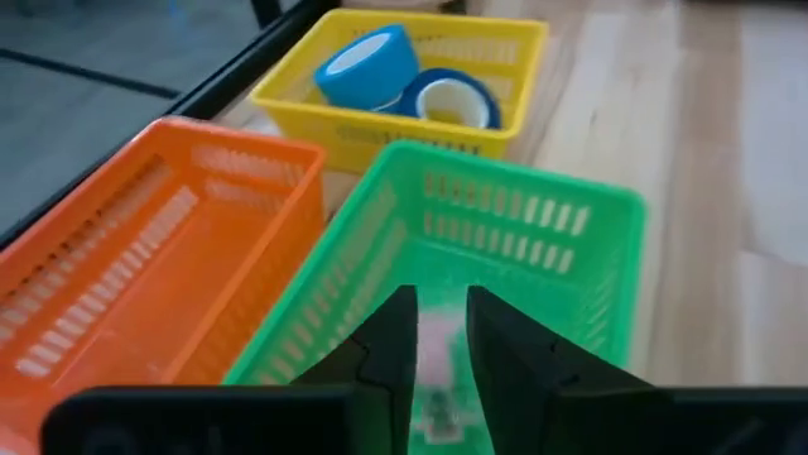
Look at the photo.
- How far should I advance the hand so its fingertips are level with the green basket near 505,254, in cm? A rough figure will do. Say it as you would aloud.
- nine centimetres
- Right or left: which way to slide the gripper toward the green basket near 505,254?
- right
